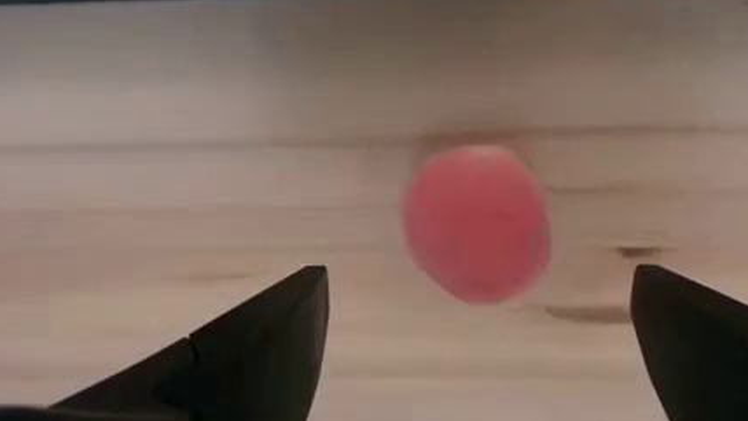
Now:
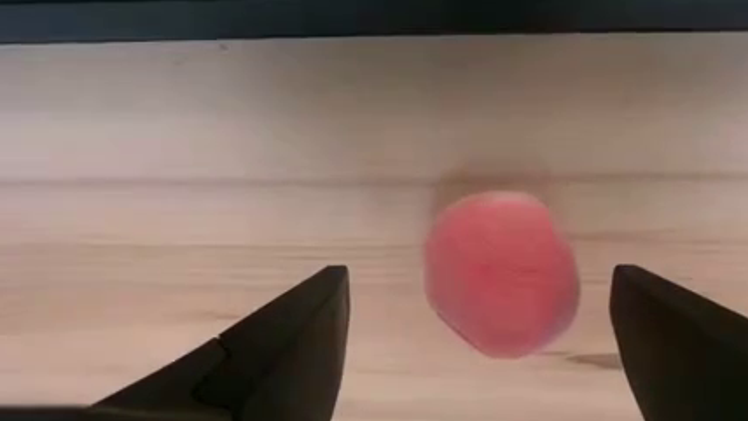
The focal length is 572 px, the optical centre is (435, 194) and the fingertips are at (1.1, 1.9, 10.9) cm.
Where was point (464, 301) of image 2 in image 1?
[445, 256]
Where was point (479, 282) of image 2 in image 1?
[459, 237]
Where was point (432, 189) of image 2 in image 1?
[415, 146]
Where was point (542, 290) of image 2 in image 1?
[519, 245]
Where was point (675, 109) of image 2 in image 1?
[646, 62]
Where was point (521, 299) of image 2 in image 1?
[499, 254]
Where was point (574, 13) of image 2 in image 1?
out of view
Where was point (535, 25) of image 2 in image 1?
out of view
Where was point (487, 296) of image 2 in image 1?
[467, 251]
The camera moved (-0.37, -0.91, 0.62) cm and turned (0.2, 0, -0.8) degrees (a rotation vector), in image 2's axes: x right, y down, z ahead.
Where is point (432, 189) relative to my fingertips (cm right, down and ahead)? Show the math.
Same point in image 1: (415, 146)
Lens distortion: small
With the camera's turn undone = (415, 146) rotated by (-0.2, 0, 0.8) degrees = (416, 148)
Disparity in y = 148 - 189 = -41 px
Pixels from centre = 148 - 194 = -46 px
Depth = (focal length * move down - pixels from centre * move ahead) / disparity = (572 * (-0.91) - (-46) * 0.62) / (-41) = (-520.52 - (-28.52)) / (-41) = -492 / (-41) = 12.0 cm
Right of the camera = (x - centre x) * depth / focal length = (432 - 435) * 12.0 / 572 = -0.1 cm
Down from the camera = (y - centre y) * depth / focal length = (189 - 194) * 12.0 / 572 = -0.1 cm
From the fingertips = (right, down, depth) - fingertips = (-0.1, -0.1, 12.0) - (1.1, 1.9, 10.9) = (-1.2, -2.0, 1.1) cm
Is that point where the fingertips would close? no
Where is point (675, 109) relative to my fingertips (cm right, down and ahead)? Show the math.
Same point in image 1: (646, 62)
Lens distortion: small
With the camera's turn undone = (646, 62) rotated by (-0.2, 0, 0.8) degrees = (648, 67)
Disparity in y = 67 - 109 = -42 px
Pixels from centre = 67 - 194 = -127 px
Depth = (focal length * move down - pixels from centre * move ahead) / disparity = (572 * (-0.91) - (-127) * 0.62) / (-42) = (-520.52 - (-78.74)) / (-42) = -441.78 / (-42) = 10.5 cm
Right of the camera = (x - centre x) * depth / focal length = (675 - 435) * 10.5 / 572 = 4.4 cm
Down from the camera = (y - centre y) * depth / focal length = (109 - 194) * 10.5 / 572 = -1.6 cm
From the fingertips = (right, down, depth) - fingertips = (4.4, -1.6, 10.5) - (1.1, 1.9, 10.9) = (3.3, -3.5, -0.4) cm
Is that point where the fingertips would close? no
